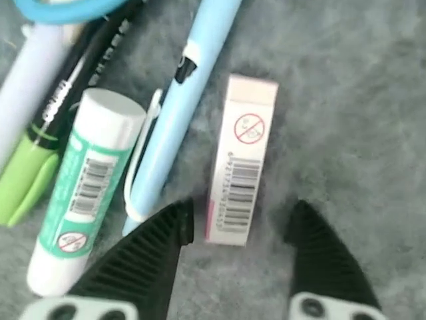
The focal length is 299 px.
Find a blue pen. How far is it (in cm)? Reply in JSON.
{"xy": [190, 93], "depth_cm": 9.6}
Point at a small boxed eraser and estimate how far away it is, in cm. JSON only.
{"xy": [239, 176], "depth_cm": 10.8}
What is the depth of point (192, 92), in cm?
9.6
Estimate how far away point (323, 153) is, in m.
0.111
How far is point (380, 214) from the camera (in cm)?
12.0
